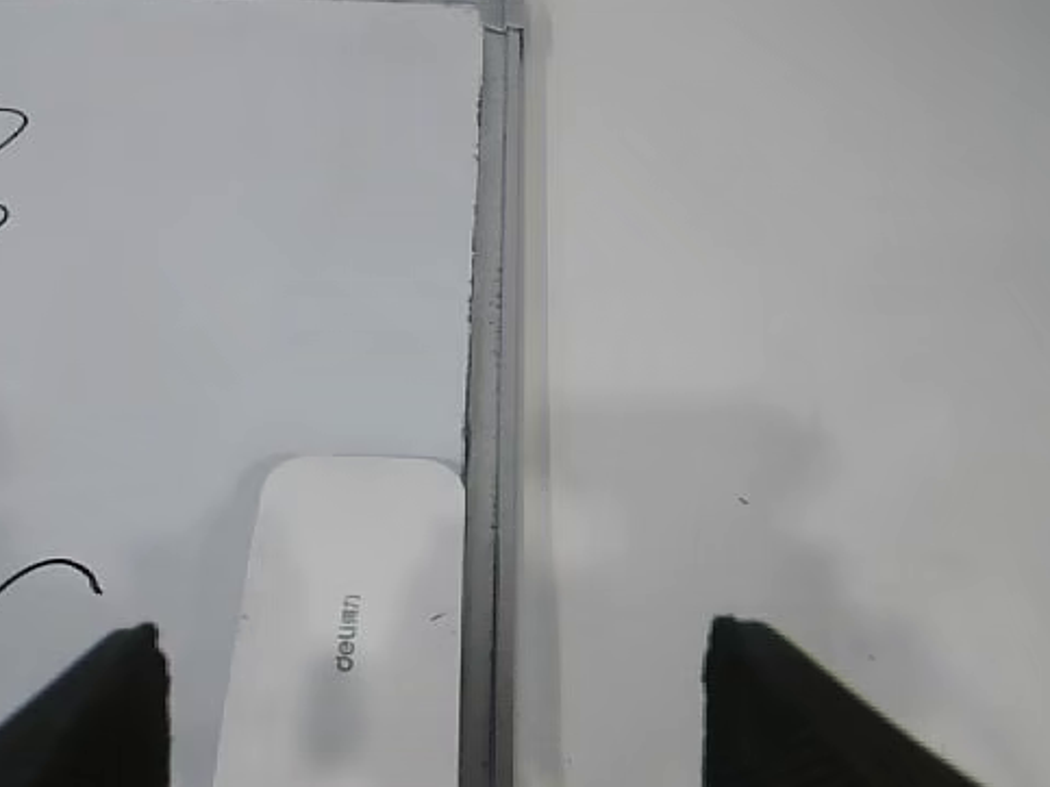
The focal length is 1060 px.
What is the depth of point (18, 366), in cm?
38.9
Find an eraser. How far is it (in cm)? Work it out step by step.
Position in the image: (340, 683)
Edge pixels: (229, 676), (459, 689)
Span in pixels = sqrt((459 - 229)^2 + (689 - 676)^2) = 230 px
Actual span: about 6.2 cm
Depth = focal length * actual span / span in pixels = 1060 * 6.2 / 230 = 28.6 cm
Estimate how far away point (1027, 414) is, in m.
0.39
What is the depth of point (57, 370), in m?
0.39
